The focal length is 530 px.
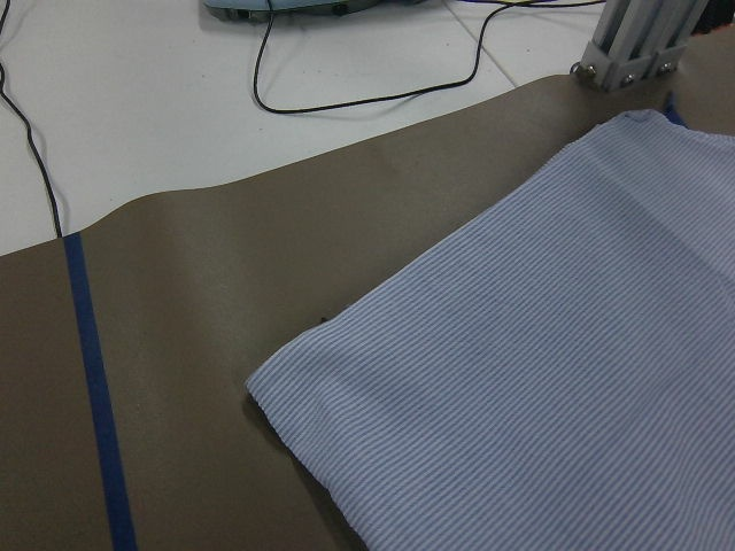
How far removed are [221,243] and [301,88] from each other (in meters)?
0.286

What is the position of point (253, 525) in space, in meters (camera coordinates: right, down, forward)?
(-0.052, 0.111, 0.240)

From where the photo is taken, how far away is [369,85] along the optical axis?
1.800 feet

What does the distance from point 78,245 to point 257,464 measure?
175 millimetres

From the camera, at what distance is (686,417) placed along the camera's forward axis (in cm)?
26.2

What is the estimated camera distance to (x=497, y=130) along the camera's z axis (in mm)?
366

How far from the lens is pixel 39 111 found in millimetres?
532

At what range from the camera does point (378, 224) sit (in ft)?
1.072

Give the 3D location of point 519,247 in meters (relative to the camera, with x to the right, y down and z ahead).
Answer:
(0.089, -0.018, 0.315)

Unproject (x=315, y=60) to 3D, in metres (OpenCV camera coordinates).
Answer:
(-0.056, -0.233, 0.569)

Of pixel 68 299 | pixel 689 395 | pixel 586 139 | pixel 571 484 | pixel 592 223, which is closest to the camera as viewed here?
pixel 571 484

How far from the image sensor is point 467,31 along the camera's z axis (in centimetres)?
59.3

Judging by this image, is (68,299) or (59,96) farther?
(59,96)

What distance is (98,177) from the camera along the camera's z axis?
48.7 cm

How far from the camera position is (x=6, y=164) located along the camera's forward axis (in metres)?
0.495

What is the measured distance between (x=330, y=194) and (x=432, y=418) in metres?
0.154

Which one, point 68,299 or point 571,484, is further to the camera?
point 68,299

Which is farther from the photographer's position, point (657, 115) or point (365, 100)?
point (365, 100)

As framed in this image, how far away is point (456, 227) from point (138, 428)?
0.679 feet

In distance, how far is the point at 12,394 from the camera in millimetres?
273

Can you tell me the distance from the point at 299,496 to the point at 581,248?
0.207 metres

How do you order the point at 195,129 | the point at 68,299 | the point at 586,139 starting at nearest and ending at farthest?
the point at 68,299, the point at 586,139, the point at 195,129

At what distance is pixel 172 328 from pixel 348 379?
102 mm
